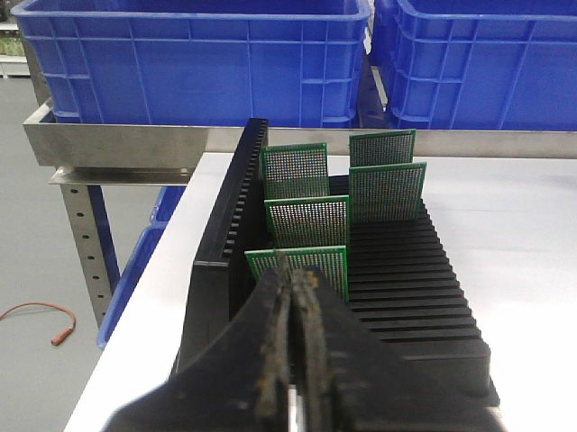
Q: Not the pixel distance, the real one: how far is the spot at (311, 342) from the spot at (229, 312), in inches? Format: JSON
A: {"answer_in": 7.1}
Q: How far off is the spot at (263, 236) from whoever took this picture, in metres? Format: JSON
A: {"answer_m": 0.371}
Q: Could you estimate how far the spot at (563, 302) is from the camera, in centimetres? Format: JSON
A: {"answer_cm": 35.6}
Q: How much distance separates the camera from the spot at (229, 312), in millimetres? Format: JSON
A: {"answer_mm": 260}
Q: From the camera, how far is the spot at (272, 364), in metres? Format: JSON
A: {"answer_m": 0.075}
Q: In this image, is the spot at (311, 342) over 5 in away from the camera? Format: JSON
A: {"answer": false}
